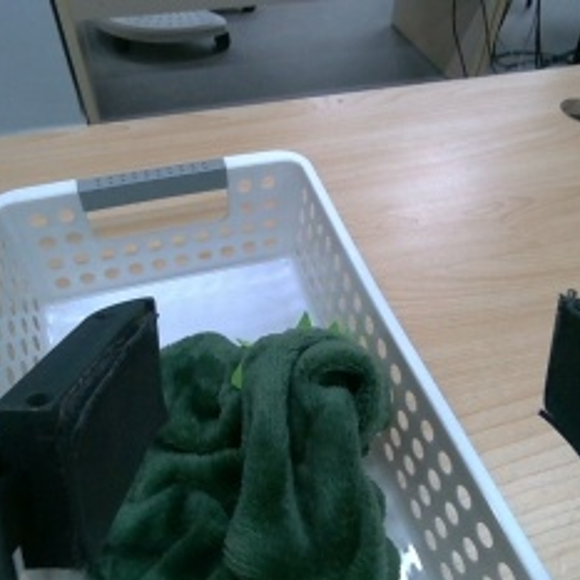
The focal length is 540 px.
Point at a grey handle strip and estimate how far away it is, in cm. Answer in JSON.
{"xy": [150, 187], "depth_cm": 29.3}
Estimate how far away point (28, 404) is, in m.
0.067
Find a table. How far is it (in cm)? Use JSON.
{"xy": [546, 210], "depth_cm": 40.6}
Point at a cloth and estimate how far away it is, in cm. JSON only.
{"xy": [270, 476], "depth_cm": 16.7}
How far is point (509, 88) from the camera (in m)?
0.528
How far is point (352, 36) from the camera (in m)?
1.891
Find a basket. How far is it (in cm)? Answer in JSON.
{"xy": [357, 299], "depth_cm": 25.6}
